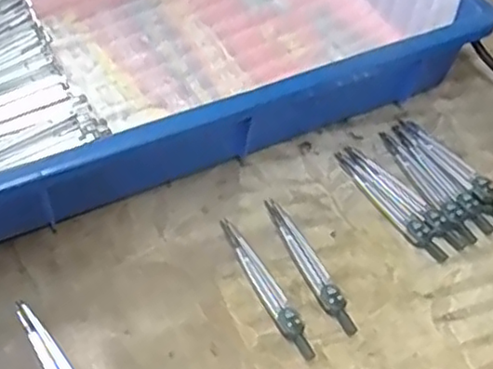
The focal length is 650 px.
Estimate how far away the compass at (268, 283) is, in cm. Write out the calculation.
Endpoints: (223, 220), (312, 359)
Real span ≈ 11.0 cm
Span in the image = √((312 − 223)² + (359 − 220)²) = 165 px
Depth = focal length × real span / span in the image = 650 × 11.0 / 165 = 43.3 cm
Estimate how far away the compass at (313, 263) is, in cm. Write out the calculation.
Endpoints: (267, 200), (353, 334)
Real span ≈ 10.9 cm
Span in the image = √((353 − 267)² + (334 − 200)²) = 159 px
Depth = focal length × real span / span in the image = 650 × 10.9 / 159 = 44.6 cm
